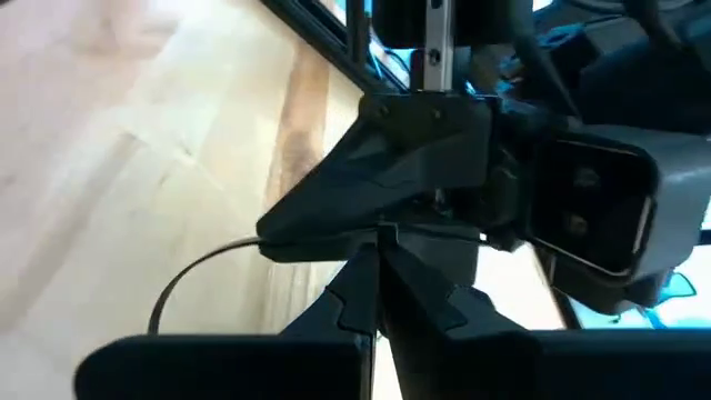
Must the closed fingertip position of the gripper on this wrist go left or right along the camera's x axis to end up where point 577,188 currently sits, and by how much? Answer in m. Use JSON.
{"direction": "right", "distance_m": 0.067}

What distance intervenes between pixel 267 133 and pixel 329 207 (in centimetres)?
16.8

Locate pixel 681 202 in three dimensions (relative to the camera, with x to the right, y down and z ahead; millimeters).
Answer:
(98, 1, 107)

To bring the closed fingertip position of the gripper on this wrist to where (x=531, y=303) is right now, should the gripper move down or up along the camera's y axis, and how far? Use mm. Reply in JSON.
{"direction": "down", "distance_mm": 133}

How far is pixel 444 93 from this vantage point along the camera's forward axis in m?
0.125

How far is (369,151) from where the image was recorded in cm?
12.6

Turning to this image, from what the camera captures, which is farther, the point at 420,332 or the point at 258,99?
the point at 258,99

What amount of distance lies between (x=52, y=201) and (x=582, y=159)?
198 millimetres

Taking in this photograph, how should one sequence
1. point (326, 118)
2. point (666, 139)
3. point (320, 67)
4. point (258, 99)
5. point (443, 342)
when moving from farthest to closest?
point (320, 67)
point (326, 118)
point (258, 99)
point (666, 139)
point (443, 342)

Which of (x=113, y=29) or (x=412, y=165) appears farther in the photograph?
(x=113, y=29)

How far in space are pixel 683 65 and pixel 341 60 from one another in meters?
0.317

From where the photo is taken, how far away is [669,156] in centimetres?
10.5

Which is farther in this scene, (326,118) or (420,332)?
(326,118)

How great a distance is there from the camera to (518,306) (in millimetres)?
467

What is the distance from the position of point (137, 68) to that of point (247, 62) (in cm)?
9.6

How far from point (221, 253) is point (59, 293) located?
69 millimetres

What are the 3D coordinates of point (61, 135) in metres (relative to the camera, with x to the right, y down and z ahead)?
(-0.128, -0.027, 0.155)

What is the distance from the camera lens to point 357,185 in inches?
4.44

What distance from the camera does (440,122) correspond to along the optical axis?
0.122 m

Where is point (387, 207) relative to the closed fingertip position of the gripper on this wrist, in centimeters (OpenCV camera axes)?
(0.0, -1.5, 1.0)

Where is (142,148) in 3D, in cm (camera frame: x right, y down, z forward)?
(-10.8, -2.5, 18.1)

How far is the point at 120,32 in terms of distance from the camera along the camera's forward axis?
206mm

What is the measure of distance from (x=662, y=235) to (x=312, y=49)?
35.4cm

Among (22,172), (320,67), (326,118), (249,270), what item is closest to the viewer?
(22,172)

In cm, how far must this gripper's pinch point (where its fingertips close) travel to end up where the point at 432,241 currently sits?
2.5

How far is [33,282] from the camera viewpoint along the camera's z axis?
125 millimetres

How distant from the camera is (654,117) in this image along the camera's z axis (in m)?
0.154
